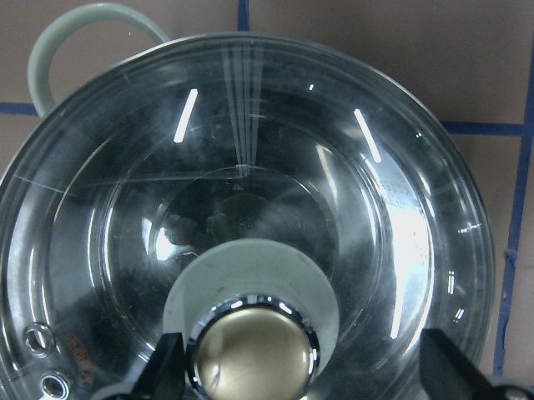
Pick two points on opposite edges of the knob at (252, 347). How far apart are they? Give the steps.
Real size: about 4.3 cm
Edge pixels: (188, 347), (317, 347)
Size in pixels = 317 - 188 = 129 px
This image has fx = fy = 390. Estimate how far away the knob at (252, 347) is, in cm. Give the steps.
Depth = focal length * real size / size in pixels = 390 * 4.3 / 129 = 13.0 cm
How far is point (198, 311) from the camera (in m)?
0.138
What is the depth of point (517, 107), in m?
0.316
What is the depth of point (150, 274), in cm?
24.9
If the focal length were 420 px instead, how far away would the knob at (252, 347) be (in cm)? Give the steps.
Depth = focal length * real size / size in pixels = 420 * 4.3 / 129 = 14.0 cm
